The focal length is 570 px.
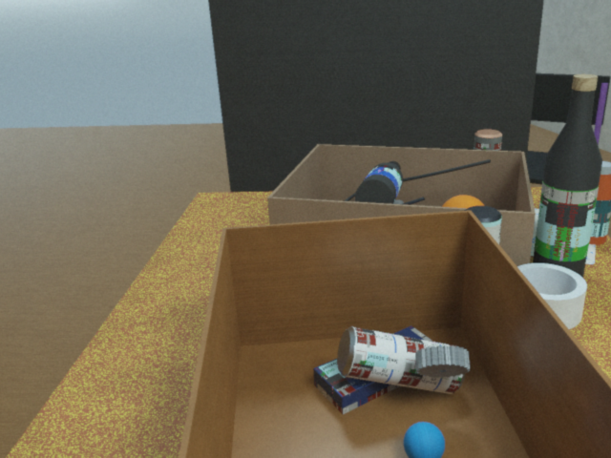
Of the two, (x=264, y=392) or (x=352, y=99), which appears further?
(x=352, y=99)

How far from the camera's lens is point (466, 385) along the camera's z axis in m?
0.653

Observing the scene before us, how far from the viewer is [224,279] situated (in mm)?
632

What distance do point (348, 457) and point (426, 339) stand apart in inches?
7.40

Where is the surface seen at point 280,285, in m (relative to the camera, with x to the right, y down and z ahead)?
(-0.031, 0.071, 0.716)

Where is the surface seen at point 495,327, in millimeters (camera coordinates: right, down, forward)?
(208, 108, 619)

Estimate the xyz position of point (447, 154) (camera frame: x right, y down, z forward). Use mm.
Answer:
(272, -144, 1092)

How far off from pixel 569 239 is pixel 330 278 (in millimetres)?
366

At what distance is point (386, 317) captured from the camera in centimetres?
74.4

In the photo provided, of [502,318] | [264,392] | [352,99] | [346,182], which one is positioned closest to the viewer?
[502,318]

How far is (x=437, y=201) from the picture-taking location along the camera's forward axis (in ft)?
3.731

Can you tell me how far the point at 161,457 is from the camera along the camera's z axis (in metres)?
0.590

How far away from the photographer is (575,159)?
769 millimetres

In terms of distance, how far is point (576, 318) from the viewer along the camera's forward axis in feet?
2.431

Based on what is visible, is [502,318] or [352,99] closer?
[502,318]

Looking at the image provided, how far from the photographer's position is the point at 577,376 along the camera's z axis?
1.449 ft

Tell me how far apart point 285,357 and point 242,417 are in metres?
0.112

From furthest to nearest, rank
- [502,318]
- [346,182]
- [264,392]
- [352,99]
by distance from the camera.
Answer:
1. [352,99]
2. [346,182]
3. [264,392]
4. [502,318]

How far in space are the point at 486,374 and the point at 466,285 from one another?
113mm

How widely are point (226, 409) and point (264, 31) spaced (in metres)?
1.114

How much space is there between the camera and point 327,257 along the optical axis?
0.703 metres

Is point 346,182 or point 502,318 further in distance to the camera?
point 346,182

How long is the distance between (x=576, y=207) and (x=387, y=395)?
0.390 meters
